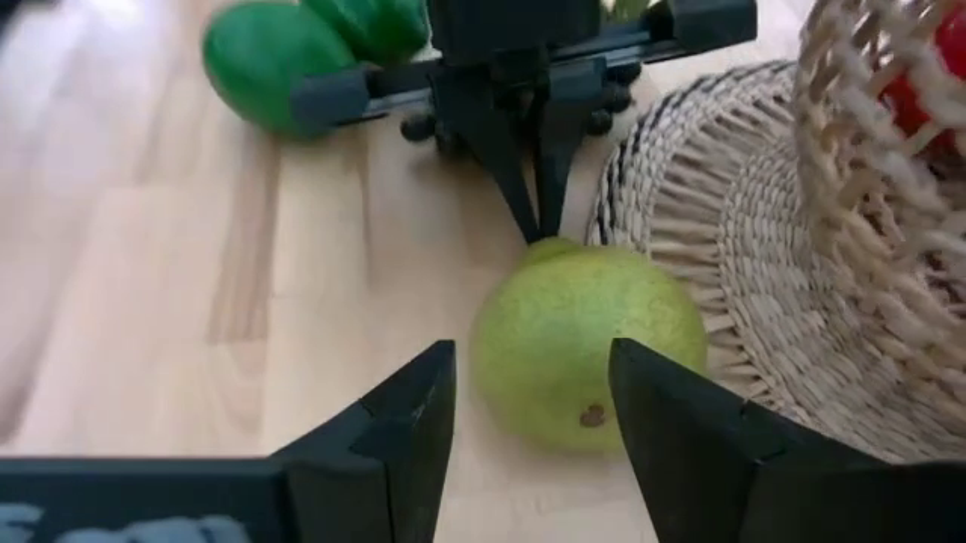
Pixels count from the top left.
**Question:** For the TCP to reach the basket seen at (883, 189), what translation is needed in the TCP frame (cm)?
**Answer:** 11.3 cm to the right; 2.8 cm up; 5.4 cm forward.

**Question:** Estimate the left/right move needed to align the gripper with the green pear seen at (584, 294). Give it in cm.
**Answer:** 2.3 cm to the right.

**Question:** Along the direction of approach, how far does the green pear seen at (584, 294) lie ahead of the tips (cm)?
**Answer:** 5.5 cm.

